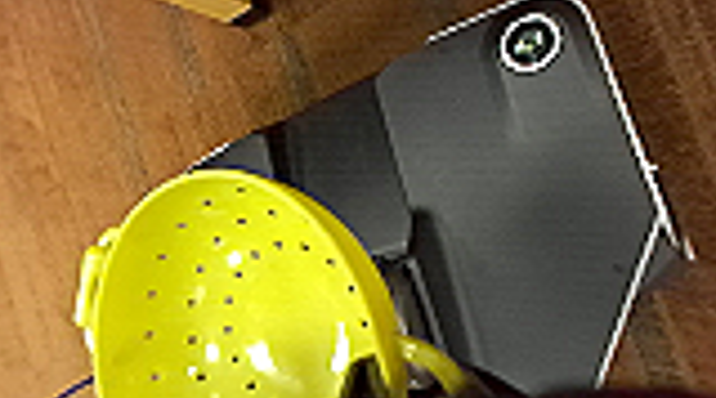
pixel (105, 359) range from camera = 15.2cm.
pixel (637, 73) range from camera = 58.0cm.
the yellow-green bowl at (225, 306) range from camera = 16.8cm.
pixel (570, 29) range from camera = 37.9cm.
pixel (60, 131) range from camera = 134.0cm.
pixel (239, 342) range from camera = 16.8cm.
